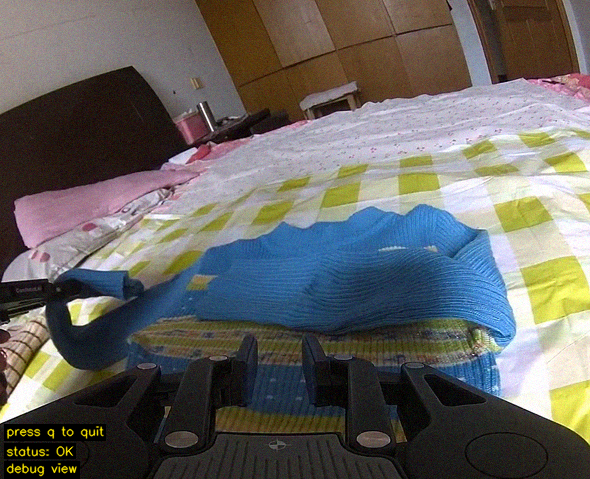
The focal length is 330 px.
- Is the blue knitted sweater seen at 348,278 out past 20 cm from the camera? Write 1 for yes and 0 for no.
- 1
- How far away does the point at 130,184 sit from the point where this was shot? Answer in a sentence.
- I'd estimate 100.2 cm.
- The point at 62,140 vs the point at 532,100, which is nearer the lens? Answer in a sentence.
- The closer one is the point at 532,100.
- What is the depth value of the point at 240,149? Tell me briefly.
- 124.0 cm from the camera.
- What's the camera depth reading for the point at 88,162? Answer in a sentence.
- The depth is 112.0 cm.
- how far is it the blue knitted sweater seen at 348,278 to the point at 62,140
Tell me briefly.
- About 129.6 cm, straight-line.
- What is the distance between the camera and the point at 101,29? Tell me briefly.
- Roughly 128.2 cm.
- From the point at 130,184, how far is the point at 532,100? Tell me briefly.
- Just about 120.2 cm.
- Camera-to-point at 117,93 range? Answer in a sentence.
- The camera is 130.3 cm from the point at 117,93.
